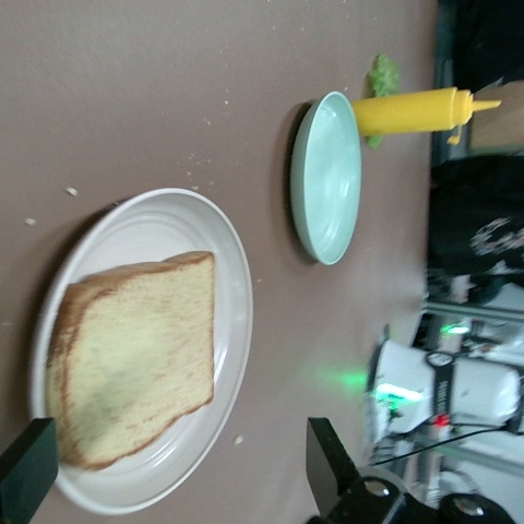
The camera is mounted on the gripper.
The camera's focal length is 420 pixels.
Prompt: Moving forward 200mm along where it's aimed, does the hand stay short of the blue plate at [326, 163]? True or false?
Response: true

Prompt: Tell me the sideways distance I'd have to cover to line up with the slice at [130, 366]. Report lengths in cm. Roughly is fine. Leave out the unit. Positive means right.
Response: -4

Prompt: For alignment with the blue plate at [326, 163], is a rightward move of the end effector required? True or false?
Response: true

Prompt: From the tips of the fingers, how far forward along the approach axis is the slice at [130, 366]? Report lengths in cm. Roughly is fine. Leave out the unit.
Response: 8

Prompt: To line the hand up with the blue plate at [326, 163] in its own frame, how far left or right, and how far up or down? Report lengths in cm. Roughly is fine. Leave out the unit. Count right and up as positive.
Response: [15, 16]

